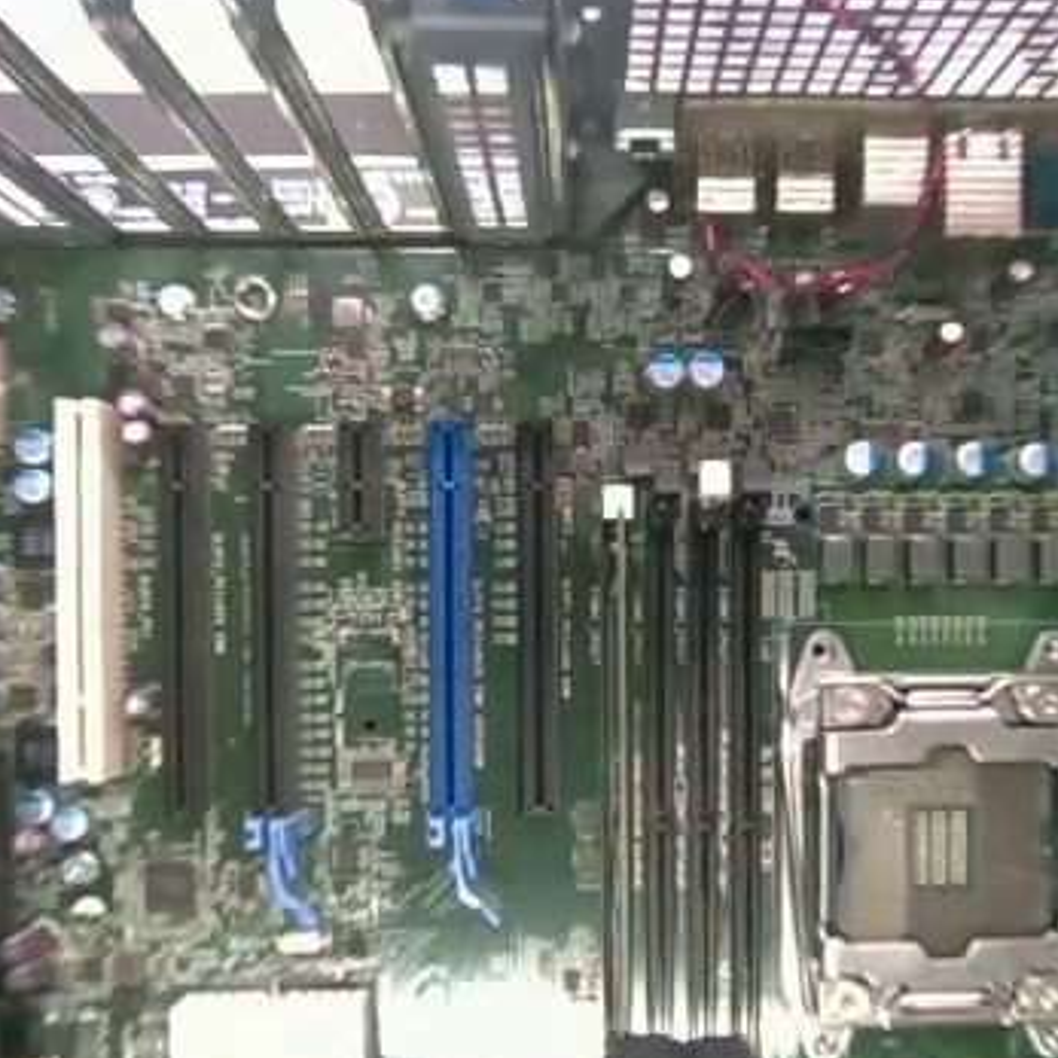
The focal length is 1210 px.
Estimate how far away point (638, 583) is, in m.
0.282
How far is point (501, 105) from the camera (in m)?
0.202
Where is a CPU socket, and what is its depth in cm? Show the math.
Location: (946, 861)
Edges: (943, 675), (952, 1022)
Span in pixels = √((952 - 943)² + (1022 - 675)²) = 347 px
Real span ≈ 8.3 cm
Distance = focal length × real span / span in pixels = 1210 × 8.3 / 347 = 28.9 cm
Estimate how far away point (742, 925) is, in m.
0.284
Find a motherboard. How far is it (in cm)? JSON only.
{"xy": [507, 660], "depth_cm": 28.3}
